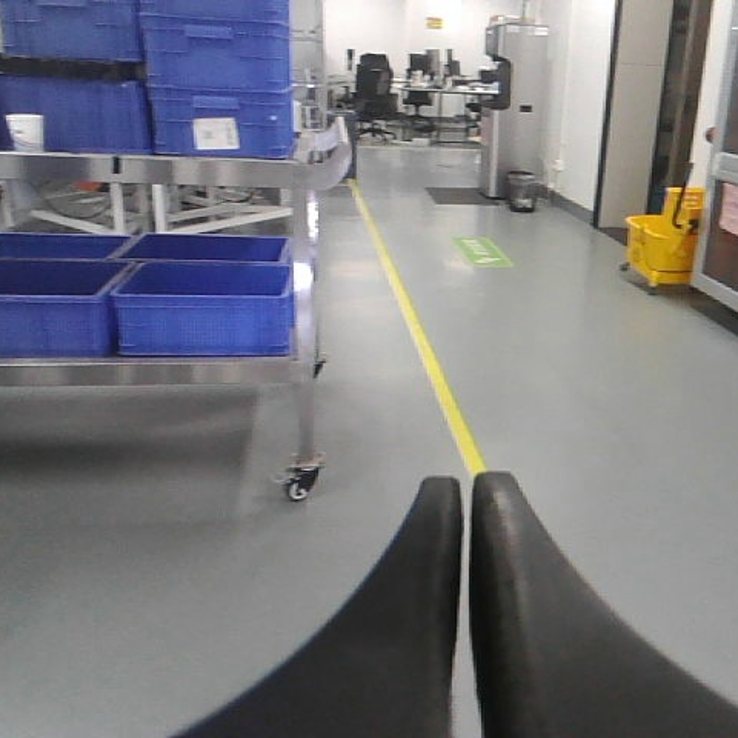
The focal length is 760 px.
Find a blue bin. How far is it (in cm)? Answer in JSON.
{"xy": [203, 308], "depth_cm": 182.6}
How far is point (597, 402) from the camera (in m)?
2.650
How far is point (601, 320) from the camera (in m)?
3.493
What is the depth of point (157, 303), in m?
1.807
